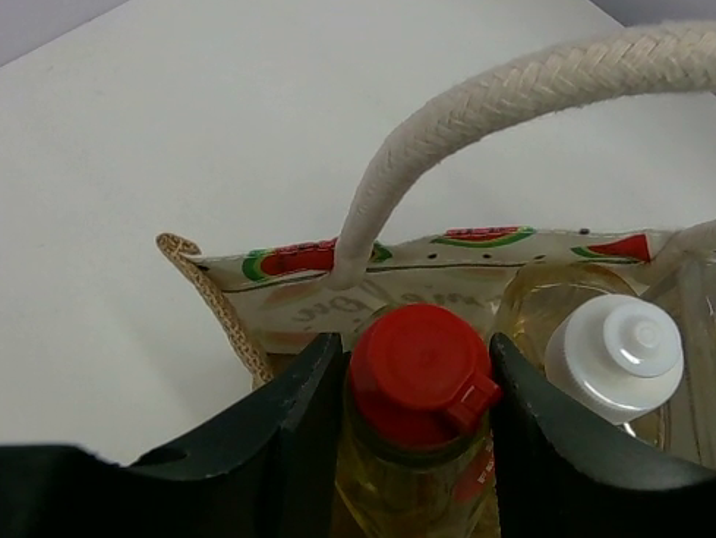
What's farther from the viewpoint: pixel (549, 138) or pixel (617, 305)?
pixel (549, 138)

What's farther from the viewpoint: pixel (437, 419) or pixel (287, 299)?
pixel (287, 299)

What's farther from the viewpoint: pixel (502, 118) or pixel (690, 104)?
pixel (690, 104)

